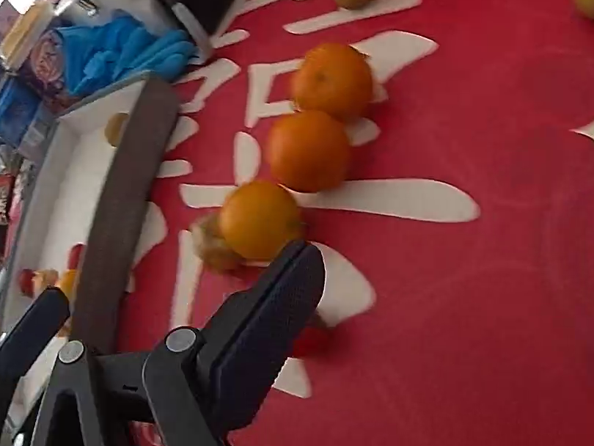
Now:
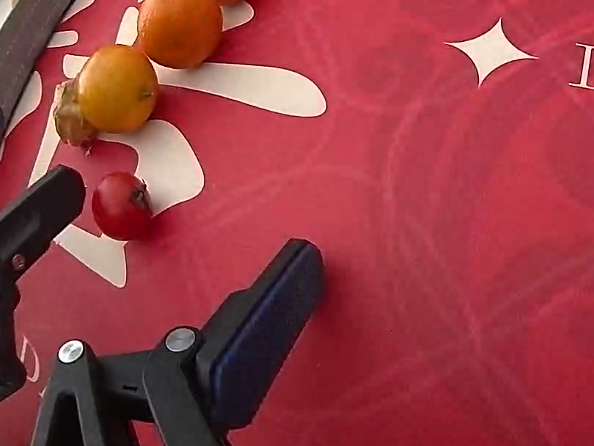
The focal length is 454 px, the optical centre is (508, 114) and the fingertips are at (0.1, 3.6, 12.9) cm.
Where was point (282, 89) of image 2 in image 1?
[429, 199]
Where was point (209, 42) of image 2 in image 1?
[343, 163]
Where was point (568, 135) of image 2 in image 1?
out of view
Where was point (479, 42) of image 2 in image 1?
out of view
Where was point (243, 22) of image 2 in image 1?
[371, 139]
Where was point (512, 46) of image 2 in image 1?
out of view
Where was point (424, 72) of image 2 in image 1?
[559, 162]
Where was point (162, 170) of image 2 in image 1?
[327, 288]
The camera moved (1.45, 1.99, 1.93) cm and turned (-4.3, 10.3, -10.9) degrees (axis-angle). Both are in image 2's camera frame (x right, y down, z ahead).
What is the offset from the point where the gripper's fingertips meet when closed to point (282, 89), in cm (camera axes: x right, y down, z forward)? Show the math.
In image 1: (429, 199)
Lens distortion: too large to triangulate
Depth ≈ 14.4 cm
Right of the camera ≈ -7.9 cm
Down from the camera ≈ -0.8 cm
Offset = (right, down, depth) - fingertips = (-7.9, -0.8, 14.4) - (0.1, 3.6, 12.9) = (-8.0, -4.4, 1.5) cm
Would closing now pinch that exact spot? no
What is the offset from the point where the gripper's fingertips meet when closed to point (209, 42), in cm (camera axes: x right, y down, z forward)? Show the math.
In image 1: (343, 163)
Lens distortion: too large to triangulate
Depth ≈ 14.2 cm
Right of the camera ≈ -11.2 cm
Down from the camera ≈ -2.7 cm
Offset = (right, down, depth) - fingertips = (-11.2, -2.7, 14.2) - (0.1, 3.6, 12.9) = (-11.3, -6.3, 1.3) cm
Would closing now pinch that exact spot? no
